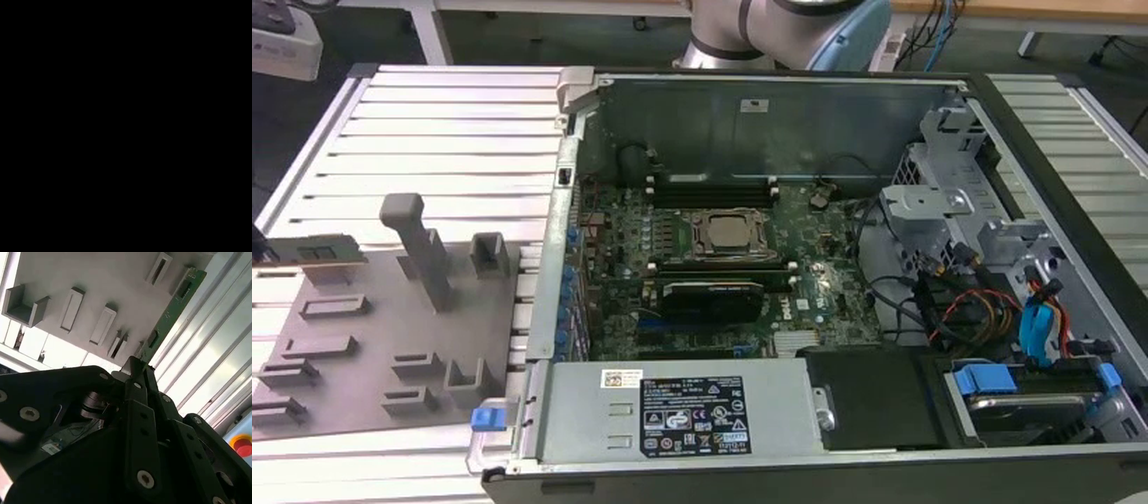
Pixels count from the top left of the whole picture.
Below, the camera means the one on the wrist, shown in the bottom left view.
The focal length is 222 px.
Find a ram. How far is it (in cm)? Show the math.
Pixel: (169, 314)
Endpoints: (140, 359), (199, 269)
Size in pixels = √((199 − 140)² + (359 − 269)²) = 108 px
Actual size ≈ 7.0 cm
Depth = focal length × actual size ÷ size in pixels = 222 × 7.0 ÷ 108 = 14.4 cm
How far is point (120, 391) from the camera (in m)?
0.121
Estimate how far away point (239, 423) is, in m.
0.348
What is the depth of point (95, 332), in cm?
30.3
